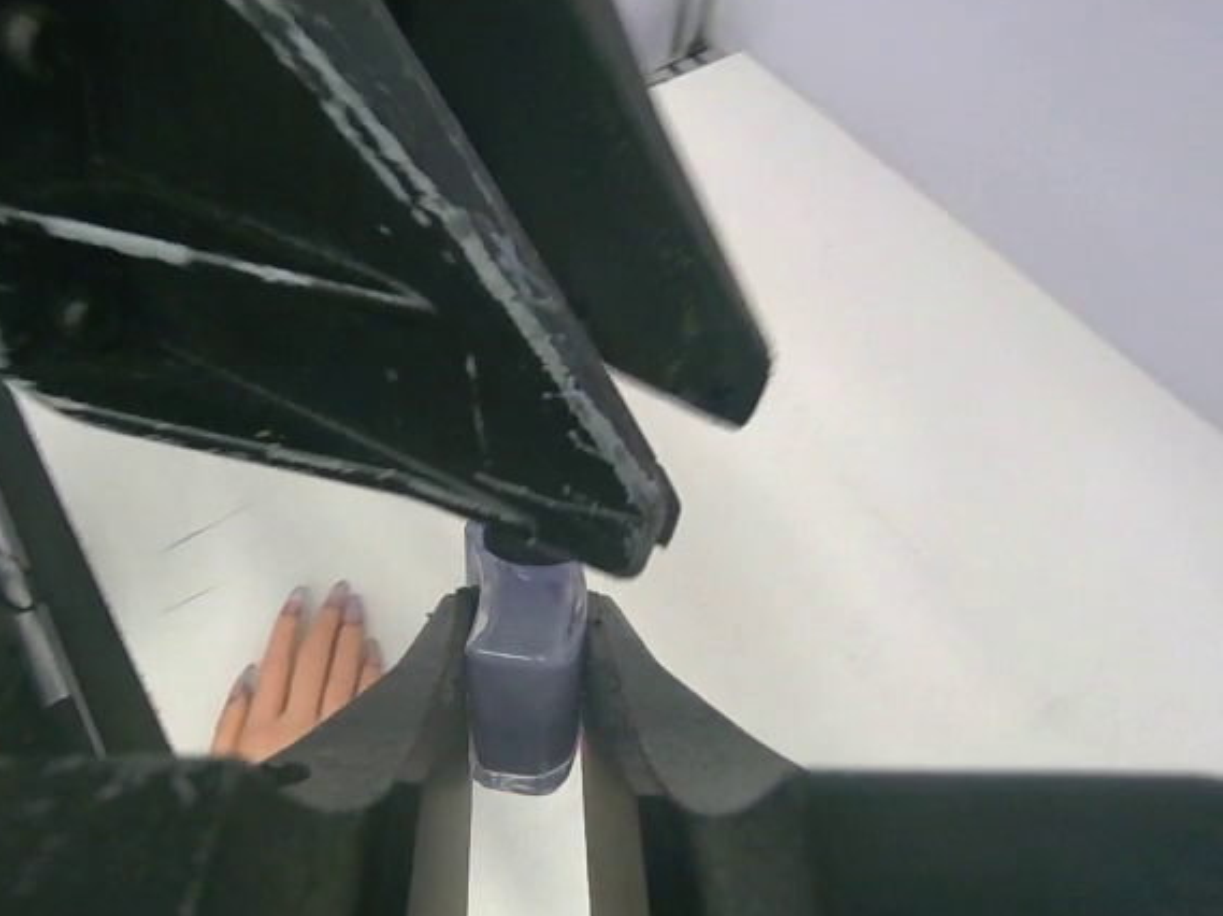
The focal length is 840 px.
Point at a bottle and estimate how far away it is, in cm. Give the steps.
Pixel: (523, 652)
Opposite edges: (465, 659), (581, 659)
Apparent size = 581 - 465 = 116 px
Actual size: about 1.7 cm
Depth = focal length * actual size / apparent size = 840 * 1.7 / 116 = 12.3 cm
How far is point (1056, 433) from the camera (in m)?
0.590
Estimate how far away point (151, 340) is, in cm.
10.2
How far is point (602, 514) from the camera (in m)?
0.102
